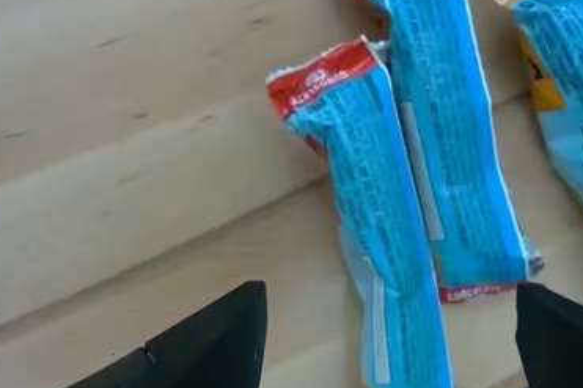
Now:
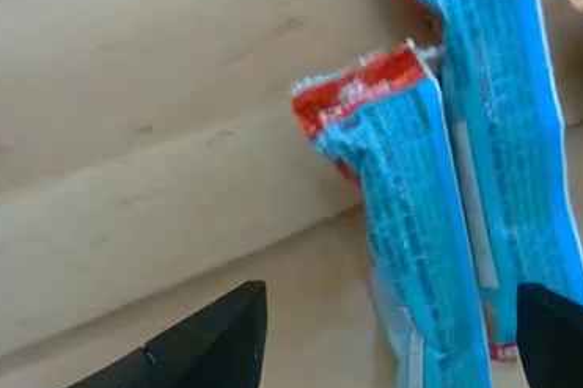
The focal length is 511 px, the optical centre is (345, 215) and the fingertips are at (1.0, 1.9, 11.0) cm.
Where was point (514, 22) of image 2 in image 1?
[447, 18]
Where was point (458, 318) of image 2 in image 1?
[411, 264]
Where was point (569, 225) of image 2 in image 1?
[500, 185]
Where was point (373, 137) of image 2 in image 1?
[336, 116]
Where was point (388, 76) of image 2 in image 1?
[346, 65]
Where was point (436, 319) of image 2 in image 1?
[392, 263]
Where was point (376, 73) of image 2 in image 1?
[335, 62]
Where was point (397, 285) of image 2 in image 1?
[360, 237]
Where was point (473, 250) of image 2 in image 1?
[422, 208]
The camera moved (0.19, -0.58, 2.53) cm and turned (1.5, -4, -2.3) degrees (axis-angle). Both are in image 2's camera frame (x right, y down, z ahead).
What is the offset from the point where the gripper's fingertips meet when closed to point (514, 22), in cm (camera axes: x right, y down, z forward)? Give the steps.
Same point in image 1: (447, 18)
Lens distortion: small
Without the rotation = (447, 18) rotated by (-1.5, 4, 2.3) degrees = (491, 35)
Disparity in x = 491 - 514 = -23 px
Pixels from centre = 491 - 345 = 146 px
Depth = (focal length * move right - pixels from centre * move ahead) / disparity = (511 * 0.19 - 146 * 2.53) / (-23) = (97.09 - 369.38) / (-23) = -272.29 / (-23) = 11.8 cm
Right of the camera = (x - centre x) * depth / focal length = (514 - 345) * 11.8 / 511 = 3.9 cm
Down from the camera = (y - centre y) * depth / focal length = (22 - 215) * 11.8 / 511 = -4.5 cm
From the fingertips = (right, down, depth) - fingertips = (3.9, -4.5, 11.8) - (1.0, 1.9, 11.0) = (2.9, -6.4, 0.8) cm
Between the fingers? no
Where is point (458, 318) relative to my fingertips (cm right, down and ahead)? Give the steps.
Same point in image 1: (411, 264)
Lens distortion: small
Without the rotation = (411, 264) rotated by (-1.5, 4, 2.3) degrees = (446, 282)
Disparity in y = 282 - 318 = -36 px
Pixels from centre = 282 - 215 = 67 px
Depth = (focal length * move down - pixels from centre * move ahead) / disparity = (511 * (-0.58) - 67 * 2.53) / (-36) = (-296.38 - 169.51) / (-36) = -465.89 / (-36) = 12.9 cm
Right of the camera = (x - centre x) * depth / focal length = (458 - 345) * 12.9 / 511 = 2.9 cm
Down from the camera = (y - centre y) * depth / focal length = (318 - 215) * 12.9 / 511 = 2.6 cm
From the fingertips = (right, down, depth) - fingertips = (2.9, 2.6, 12.9) - (1.0, 1.9, 11.0) = (1.9, 0.7, 1.9) cm
Between the fingers? no
